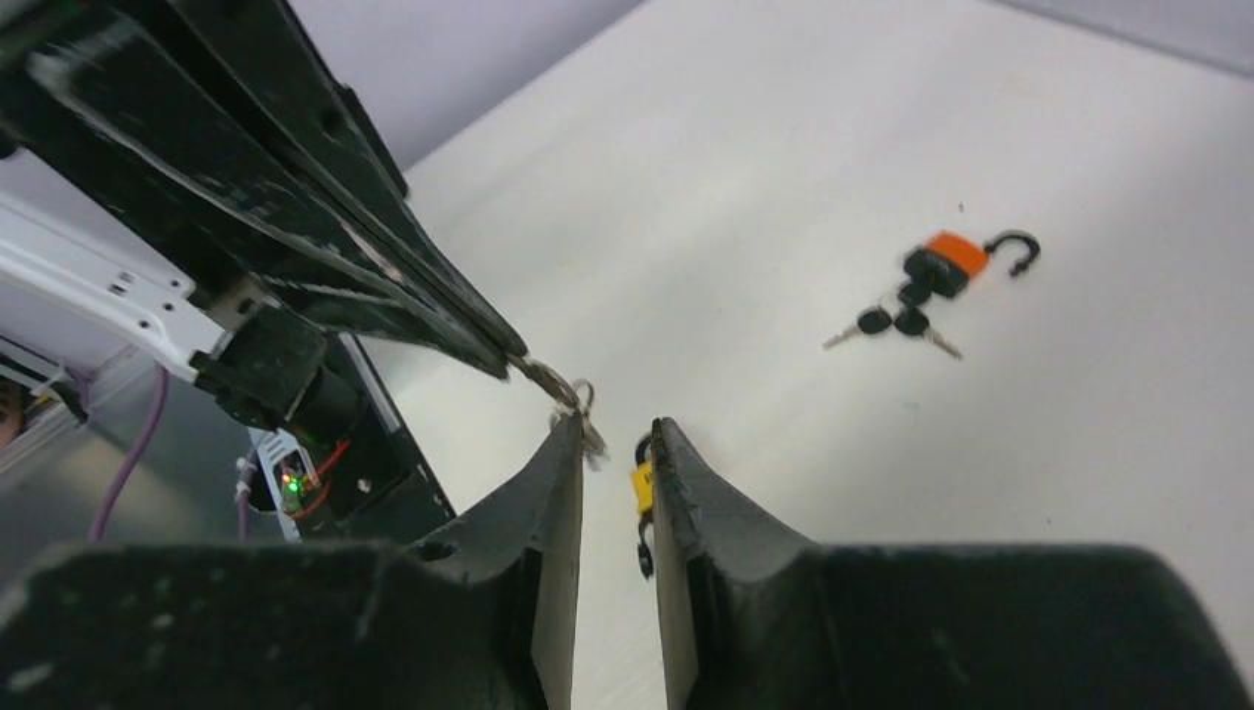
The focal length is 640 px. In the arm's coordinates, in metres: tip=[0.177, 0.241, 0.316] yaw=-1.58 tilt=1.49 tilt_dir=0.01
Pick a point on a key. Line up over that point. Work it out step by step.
Key: pixel (873, 324)
Spot straight below the gripper: (759, 655)
Offset right in the picture: about 0.113 m
Offset up in the picture: about 0.222 m
Picture right, in the arm's axes = (cos(yaw), sin(yaw)) = (cos(-1.58), sin(-1.58)) = (-0.009, -1.000)
Picture up, in the arm's axes = (-sin(yaw), cos(yaw)) = (1.000, -0.009)
Move = offset right * picture right + offset up * picture up = 0.113 * (-0.009, -1.000) + 0.222 * (1.000, -0.009) = (0.221, -0.115) m
Goal = tip + move = (0.177, 0.241) + (0.221, -0.115) = (0.398, 0.126) m
Length of the move = sqrt(0.221^2 + (-0.115)^2) = 0.249 m
Already lined up (within 0.02 m)? 0.249 >= 0.02, so no
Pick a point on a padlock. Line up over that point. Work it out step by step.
Padlock: pixel (947, 262)
Spot straight below the gripper: (759, 655)
Offset right in the picture: about 0.171 m
Offset up in the picture: about 0.252 m
Picture right, in the arm's axes = (cos(yaw), sin(yaw)) = (cos(-1.58), sin(-1.58)) = (-0.009, -1.000)
Picture up, in the arm's axes = (-sin(yaw), cos(yaw)) = (1.000, -0.009)
Move = offset right * picture right + offset up * picture up = 0.171 * (-0.009, -1.000) + 0.252 * (1.000, -0.009) = (0.250, -0.173) m
Goal = tip + move = (0.177, 0.241) + (0.250, -0.173) = (0.427, 0.068) m
Length of the move = sqrt(0.250^2 + (-0.173)^2) = 0.304 m
Already lined up (within 0.02 m)? 0.304 >= 0.02, so no
